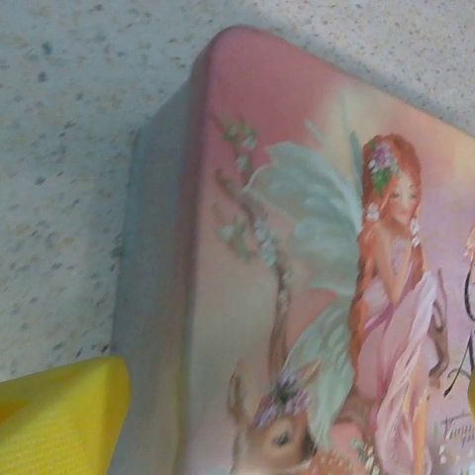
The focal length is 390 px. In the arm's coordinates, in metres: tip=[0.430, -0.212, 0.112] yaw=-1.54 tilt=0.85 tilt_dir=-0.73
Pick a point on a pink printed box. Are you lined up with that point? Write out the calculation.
Pink printed box: at (335, 249)
Where the gripper would land, going straight down: (272, 369)
Gap right in the picture ≈ 0.023 m
Gap up in the picture ≈ 0.033 m
Picture right, in the arm's axes = (cos(yaw), sin(yaw)) = (cos(-1.54), sin(-1.54)) = (0.031, -1.000)
Picture up, in the arm's axes = (-sin(yaw), cos(yaw)) = (1.000, 0.031)
Move = gap right · picture right + gap up · picture up = 0.023 · (0.031, -1.000) + 0.033 · (1.000, 0.031) = (0.034, -0.022) m
New position = tip + move = (0.430, -0.212) + (0.034, -0.022) = (0.464, -0.234) m
Distance to move = √(0.034² + (-0.022)²) = 0.040 m
Lined up (within 0.02 m)? 0.040 ≥ 0.02, so no
